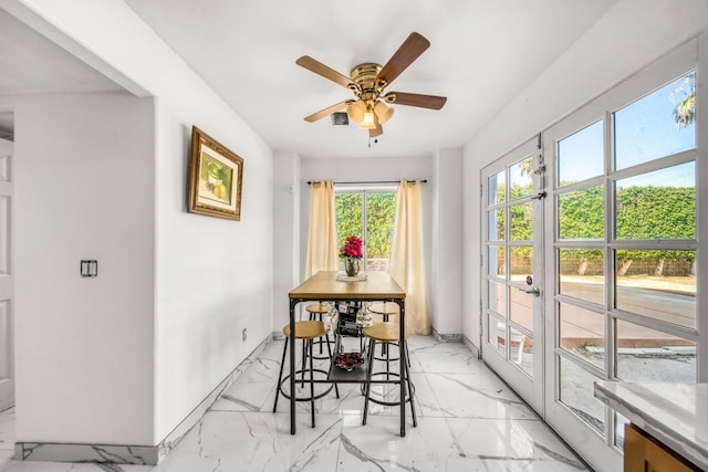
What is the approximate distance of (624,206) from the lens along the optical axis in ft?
4.80

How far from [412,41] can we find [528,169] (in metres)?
1.48

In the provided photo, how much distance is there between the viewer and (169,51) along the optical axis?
69.7 inches

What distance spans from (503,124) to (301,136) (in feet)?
6.54

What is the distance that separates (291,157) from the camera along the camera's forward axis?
12.5ft

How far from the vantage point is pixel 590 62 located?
5.33 feet

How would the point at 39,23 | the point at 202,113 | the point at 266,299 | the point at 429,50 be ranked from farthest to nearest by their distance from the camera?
the point at 266,299
the point at 202,113
the point at 429,50
the point at 39,23

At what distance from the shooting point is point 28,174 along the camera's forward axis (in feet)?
5.49

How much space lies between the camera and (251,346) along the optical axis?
3.10 m

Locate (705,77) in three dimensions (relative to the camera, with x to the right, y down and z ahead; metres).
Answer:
(1.31, -0.59, 1.12)

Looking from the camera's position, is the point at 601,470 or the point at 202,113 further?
the point at 202,113

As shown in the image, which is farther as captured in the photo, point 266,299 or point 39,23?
point 266,299

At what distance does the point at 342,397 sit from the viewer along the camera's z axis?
2398 millimetres

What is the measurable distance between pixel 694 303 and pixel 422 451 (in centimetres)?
151

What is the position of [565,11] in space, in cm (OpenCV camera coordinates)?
(106, -112, 149)

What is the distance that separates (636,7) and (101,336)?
3.14 metres

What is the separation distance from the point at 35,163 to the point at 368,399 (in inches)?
96.8

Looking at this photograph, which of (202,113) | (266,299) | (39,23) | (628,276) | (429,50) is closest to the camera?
(39,23)

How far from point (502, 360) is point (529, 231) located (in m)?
1.20

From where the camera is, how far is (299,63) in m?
1.54

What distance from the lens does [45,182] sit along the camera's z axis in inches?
65.9

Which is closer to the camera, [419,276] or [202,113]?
[202,113]

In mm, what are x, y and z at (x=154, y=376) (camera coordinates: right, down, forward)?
(-1112, 782, 1668)
